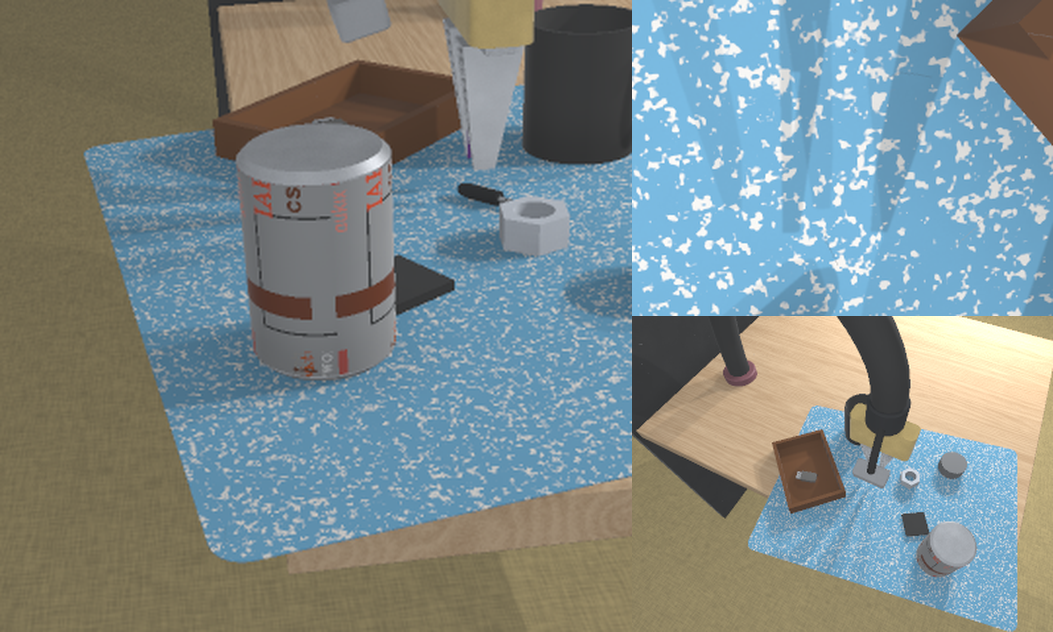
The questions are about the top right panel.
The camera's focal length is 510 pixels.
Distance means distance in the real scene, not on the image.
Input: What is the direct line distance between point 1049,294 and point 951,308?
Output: 2.5 cm.
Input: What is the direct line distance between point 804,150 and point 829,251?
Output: 2.6 cm.
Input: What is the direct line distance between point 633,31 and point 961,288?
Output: 10.2 cm.
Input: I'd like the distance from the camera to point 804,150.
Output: 12.2 cm.
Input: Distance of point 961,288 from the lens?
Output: 13.5 cm.
